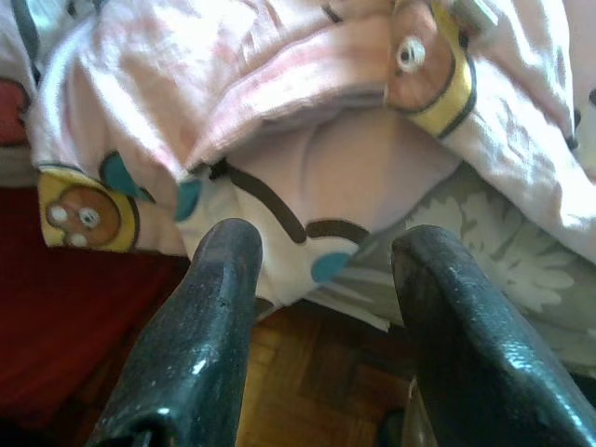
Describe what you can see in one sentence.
Two dark gripper fingers reach over a rumpled pale pink cloth with cartoon bear prints, next to a grey-green floral fabric, with a red area on the left and a brown wooden floor below.

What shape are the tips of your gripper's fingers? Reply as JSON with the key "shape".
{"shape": "rounded"}

How far away does the spot at pixel (x=247, y=319) sit from the point where this was shot (m)? Reply in plain English.
Close to 0.073m.

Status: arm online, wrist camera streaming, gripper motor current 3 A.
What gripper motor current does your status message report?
3 A

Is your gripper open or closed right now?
Open

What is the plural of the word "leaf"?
The plural of "leaf" is "leaves".

